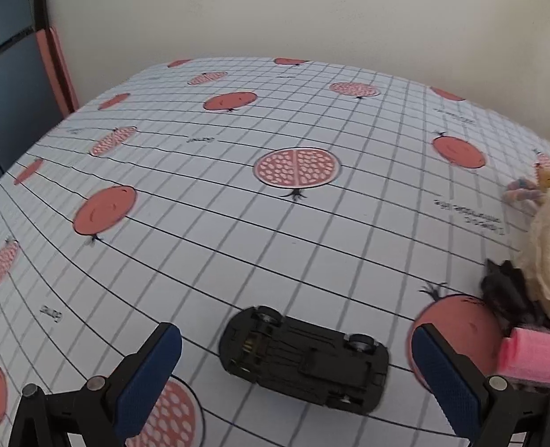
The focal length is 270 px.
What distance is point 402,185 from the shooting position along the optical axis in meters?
0.182

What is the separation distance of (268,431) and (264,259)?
8.9cm

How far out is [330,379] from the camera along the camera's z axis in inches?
3.63

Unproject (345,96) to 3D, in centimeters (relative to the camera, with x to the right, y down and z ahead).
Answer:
(8.2, -15.6, 29.8)

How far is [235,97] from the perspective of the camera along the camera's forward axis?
316 millimetres

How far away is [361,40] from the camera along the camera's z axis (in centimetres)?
39.2

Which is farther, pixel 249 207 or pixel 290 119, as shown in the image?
pixel 290 119

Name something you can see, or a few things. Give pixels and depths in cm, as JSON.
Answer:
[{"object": "overturned black toy car", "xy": [303, 362], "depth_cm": 9.9}, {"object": "grid-patterned worktop", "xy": [252, 231], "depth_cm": 16.4}]

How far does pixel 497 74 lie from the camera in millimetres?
325

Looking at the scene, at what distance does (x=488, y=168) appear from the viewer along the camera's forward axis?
0.195 metres

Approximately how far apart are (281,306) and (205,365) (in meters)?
0.047

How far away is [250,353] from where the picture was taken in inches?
4.07

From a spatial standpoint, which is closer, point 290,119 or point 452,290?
point 452,290

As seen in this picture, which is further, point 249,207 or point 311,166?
point 311,166

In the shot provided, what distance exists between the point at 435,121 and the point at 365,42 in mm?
251

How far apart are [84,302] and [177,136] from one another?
7.26 inches

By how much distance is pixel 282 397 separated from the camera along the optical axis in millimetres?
100

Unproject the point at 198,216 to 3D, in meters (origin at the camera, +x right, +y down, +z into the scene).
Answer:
(-0.051, -0.005, 0.178)
